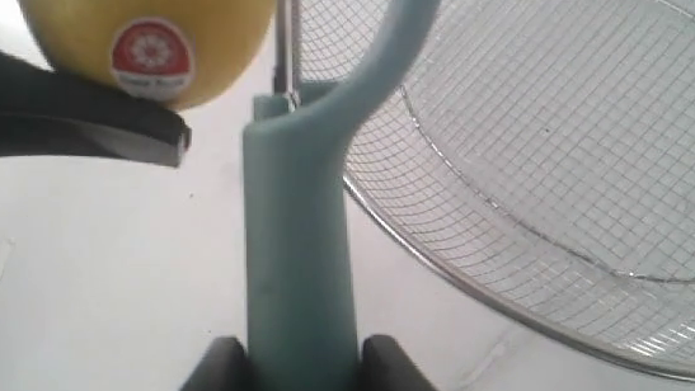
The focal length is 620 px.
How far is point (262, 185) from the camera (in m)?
0.11
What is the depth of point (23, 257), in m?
0.43
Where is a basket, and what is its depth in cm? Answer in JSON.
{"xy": [546, 246], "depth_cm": 28.9}
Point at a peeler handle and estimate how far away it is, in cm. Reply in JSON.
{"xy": [297, 321], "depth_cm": 10.4}
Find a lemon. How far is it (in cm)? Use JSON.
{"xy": [145, 23], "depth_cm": 11.2}
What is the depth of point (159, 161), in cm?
14.2
